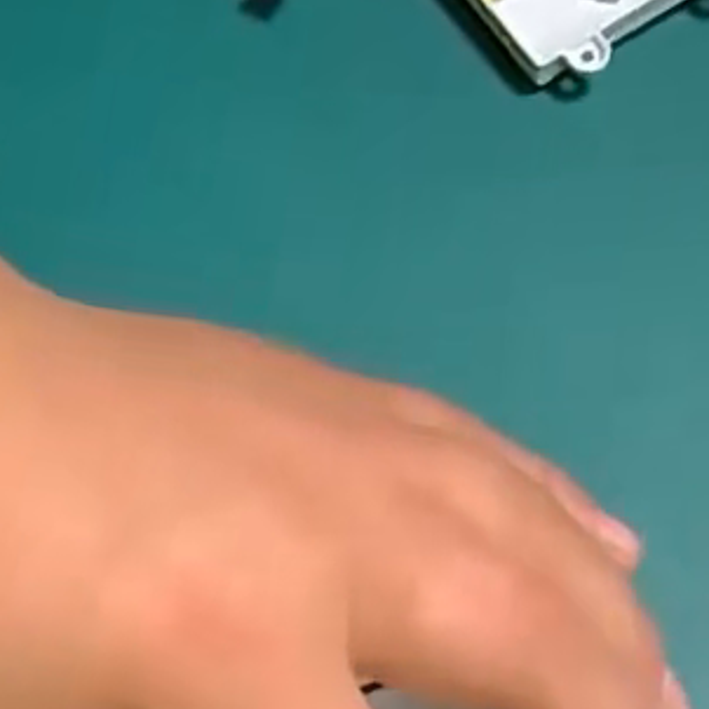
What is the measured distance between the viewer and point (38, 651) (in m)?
0.20

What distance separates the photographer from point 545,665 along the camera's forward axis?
21.7cm

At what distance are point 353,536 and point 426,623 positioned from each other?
1.7 centimetres

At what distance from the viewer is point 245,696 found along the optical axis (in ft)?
0.67

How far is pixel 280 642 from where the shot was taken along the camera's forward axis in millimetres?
205

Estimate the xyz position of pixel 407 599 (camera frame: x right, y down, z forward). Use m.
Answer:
(0.008, 0.036, 0.214)

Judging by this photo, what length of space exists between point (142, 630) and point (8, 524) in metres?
0.03

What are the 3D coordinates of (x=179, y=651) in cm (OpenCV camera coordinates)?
(-2.4, 4.1, 20.1)

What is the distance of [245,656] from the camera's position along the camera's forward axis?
0.20 metres

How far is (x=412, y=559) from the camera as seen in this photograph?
21.6 centimetres

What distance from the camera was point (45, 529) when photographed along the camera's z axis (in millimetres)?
207

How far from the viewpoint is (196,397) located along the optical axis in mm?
230

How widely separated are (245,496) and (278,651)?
0.02m

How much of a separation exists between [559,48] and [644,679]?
13.5 cm

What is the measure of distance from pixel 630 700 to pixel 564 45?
141 mm

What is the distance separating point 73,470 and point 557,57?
14.4 cm

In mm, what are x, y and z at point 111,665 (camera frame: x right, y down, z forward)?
(-34, 43, 202)

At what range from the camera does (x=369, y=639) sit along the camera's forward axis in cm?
21.6
